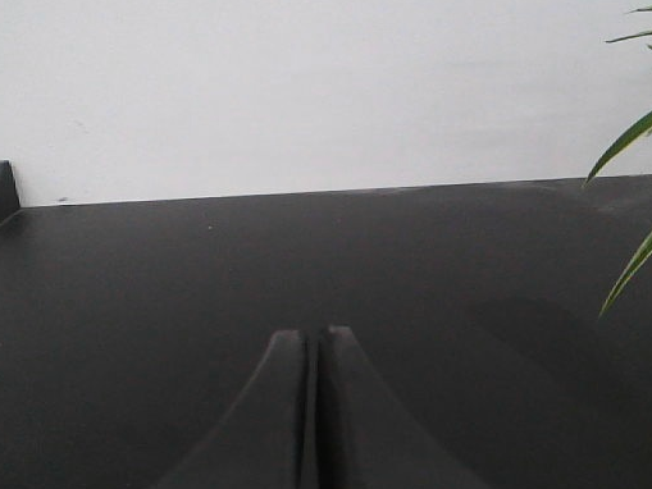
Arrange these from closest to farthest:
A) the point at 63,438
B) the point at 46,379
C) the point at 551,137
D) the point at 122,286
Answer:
the point at 63,438 < the point at 46,379 < the point at 122,286 < the point at 551,137

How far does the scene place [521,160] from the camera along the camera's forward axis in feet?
2.973

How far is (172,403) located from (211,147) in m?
0.491

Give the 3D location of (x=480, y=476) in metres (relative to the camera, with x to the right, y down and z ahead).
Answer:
(0.086, 0.130, 0.363)

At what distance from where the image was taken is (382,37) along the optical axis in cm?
81.8

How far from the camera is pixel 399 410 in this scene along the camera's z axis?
0.302 ft

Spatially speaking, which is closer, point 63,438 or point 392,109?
point 63,438

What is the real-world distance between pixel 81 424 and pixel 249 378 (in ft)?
0.378

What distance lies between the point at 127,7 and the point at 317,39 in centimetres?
24.3

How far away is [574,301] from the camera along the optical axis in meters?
0.556

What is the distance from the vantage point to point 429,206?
2.628 feet

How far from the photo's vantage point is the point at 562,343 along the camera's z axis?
491mm

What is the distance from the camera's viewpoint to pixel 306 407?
3.77 inches

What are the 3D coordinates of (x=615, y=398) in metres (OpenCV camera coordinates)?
(0.189, 0.100, 0.424)

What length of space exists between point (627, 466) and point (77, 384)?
36.3cm

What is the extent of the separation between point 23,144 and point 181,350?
0.506 metres

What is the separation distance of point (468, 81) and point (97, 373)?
614 mm

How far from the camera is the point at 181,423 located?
415 millimetres

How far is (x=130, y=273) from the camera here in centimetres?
64.3

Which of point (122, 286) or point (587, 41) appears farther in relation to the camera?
point (587, 41)

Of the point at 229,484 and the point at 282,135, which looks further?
the point at 282,135

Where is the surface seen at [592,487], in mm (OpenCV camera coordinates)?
(142, 129, 349)

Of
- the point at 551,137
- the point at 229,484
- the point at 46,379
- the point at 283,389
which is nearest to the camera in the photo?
the point at 229,484
